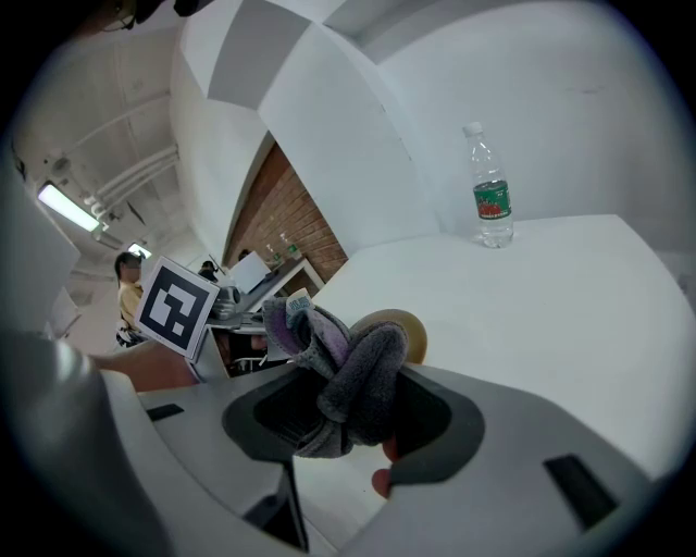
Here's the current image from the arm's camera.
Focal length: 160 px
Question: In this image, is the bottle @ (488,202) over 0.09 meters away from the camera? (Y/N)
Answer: Y

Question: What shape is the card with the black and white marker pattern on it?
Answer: The marker card is square.

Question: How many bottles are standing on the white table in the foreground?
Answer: There is one bottle on the white table.

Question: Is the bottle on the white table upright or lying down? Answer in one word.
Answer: Upright

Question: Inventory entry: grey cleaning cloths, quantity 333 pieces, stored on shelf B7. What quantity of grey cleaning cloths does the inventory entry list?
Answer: 333 pieces

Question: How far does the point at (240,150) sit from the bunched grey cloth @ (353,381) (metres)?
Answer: Between the bunched grey cloth @ (353,381) and the point at (240,150), the distance is 1.160 meters.

